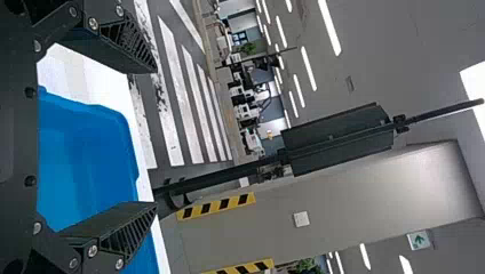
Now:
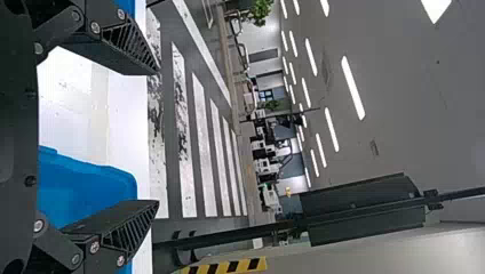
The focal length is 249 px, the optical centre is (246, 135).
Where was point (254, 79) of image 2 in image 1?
[226, 20]
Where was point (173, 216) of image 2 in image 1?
[161, 165]
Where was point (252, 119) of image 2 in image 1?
[228, 64]
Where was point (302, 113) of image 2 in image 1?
[278, 54]
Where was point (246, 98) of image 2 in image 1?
[219, 43]
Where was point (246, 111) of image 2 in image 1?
[221, 56]
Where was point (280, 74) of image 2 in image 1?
[253, 13]
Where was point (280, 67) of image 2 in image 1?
[253, 6]
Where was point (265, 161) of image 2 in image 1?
[245, 106]
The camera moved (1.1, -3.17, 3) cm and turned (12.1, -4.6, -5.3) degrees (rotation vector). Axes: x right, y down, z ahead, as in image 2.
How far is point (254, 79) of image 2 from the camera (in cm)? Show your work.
In image 1: (226, 20)
Lens distortion: small
Corrected for the turn = (226, 20) rotated by (-12.1, 4.6, 5.3) degrees = (254, 79)
Parallax in x = 254 − 254 = 0 px, too small to triangulate
Estimated depth ≈ 791.8 cm
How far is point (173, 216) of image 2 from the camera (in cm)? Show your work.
In image 1: (161, 165)
Lens distortion: small
Corrected for the turn = (161, 165) rotated by (-12.1, 4.6, 5.3) degrees = (175, 212)
Parallax in y = 212 − 216 = -4 px, too small to triangulate
Estimated depth ≈ 235.7 cm
